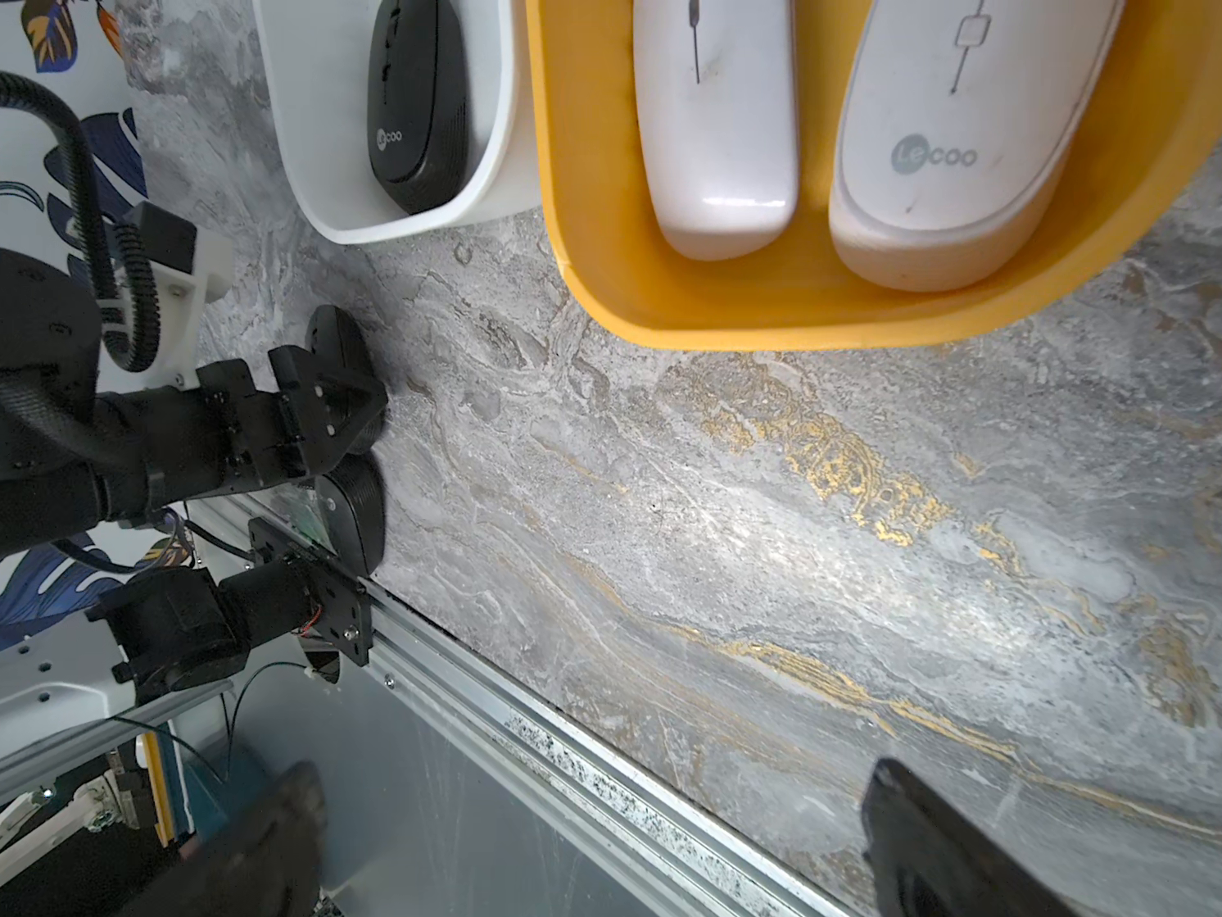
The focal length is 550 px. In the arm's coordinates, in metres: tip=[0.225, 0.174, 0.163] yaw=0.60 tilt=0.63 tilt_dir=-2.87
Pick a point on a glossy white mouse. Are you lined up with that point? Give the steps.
Glossy white mouse: at (715, 49)
Spot straight below the gripper: (830, 524)
Error right in the image ≈ -0.042 m
Error up in the image ≈ 0.151 m
Image right, in the arm's axes = (cos(yaw), sin(yaw)) = (cos(0.60), sin(0.60)) = (0.825, 0.565)
Image up, in the arm's axes = (-sin(yaw), cos(yaw)) = (-0.565, 0.825)
Move = error right × image right + error up × image up = -0.042 × (0.825, 0.565) + 0.151 × (-0.565, 0.825) = (-0.120, 0.101) m
Target = tip + move = (0.225, 0.174) + (-0.120, 0.101) = (0.105, 0.275) m
Distance to move = √((-0.120)² + 0.101²) = 0.157 m
Lined up (within 0.02 m)? 0.157 ≥ 0.02, so no
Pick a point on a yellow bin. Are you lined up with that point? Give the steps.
Yellow bin: at (676, 295)
Spot straight below the gripper: (830, 524)
Error right in the image ≈ -0.054 m
Error up in the image ≈ 0.082 m
Image right, in the arm's axes = (cos(yaw), sin(yaw)) = (cos(0.60), sin(0.60)) = (0.825, 0.565)
Image up, in the arm's axes = (-sin(yaw), cos(yaw)) = (-0.565, 0.825)
Move = error right × image right + error up × image up = -0.054 × (0.825, 0.565) + 0.082 × (-0.565, 0.825) = (-0.091, 0.037) m
Target = tip + move = (0.225, 0.174) + (-0.091, 0.037) = (0.134, 0.211) m
Distance to move = √((-0.091)² + 0.037²) = 0.098 m
Lined up (within 0.02 m)? 0.098 ≥ 0.02, so no
